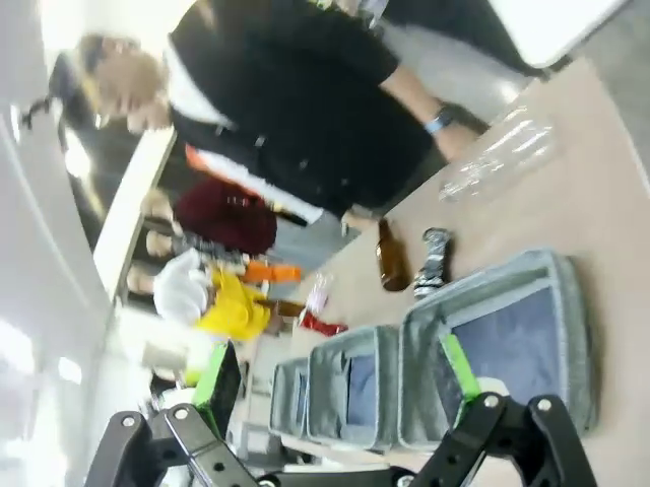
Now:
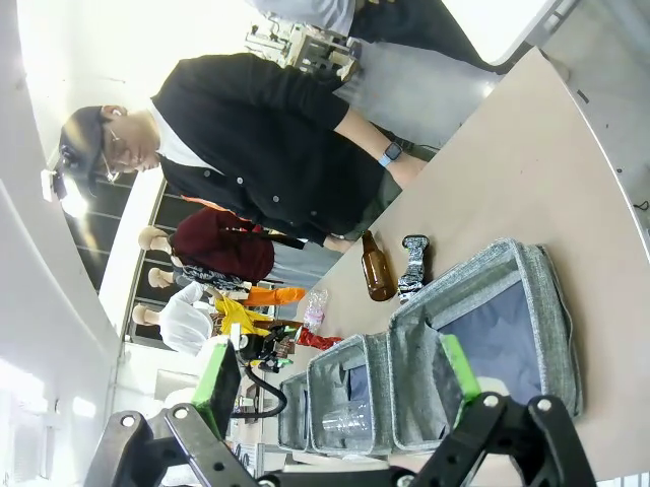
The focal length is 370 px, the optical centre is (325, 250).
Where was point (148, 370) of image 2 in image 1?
[137, 338]
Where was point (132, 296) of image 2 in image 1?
[128, 261]
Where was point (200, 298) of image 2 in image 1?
[197, 268]
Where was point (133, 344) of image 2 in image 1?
[124, 309]
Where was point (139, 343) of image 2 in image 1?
[130, 308]
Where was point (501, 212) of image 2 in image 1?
[529, 217]
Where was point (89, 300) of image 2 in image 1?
[84, 261]
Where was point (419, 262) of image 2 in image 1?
[440, 257]
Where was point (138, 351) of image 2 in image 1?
[128, 316]
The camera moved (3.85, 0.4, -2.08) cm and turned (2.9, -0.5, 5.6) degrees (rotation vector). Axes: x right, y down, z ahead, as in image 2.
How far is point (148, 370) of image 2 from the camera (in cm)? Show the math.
In image 1: (137, 338)
Lens distortion: too large to triangulate
Estimated depth ≈ 511.6 cm
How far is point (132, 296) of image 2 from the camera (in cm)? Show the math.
In image 1: (128, 261)
Lens distortion: too large to triangulate
Estimated depth ≈ 587.7 cm
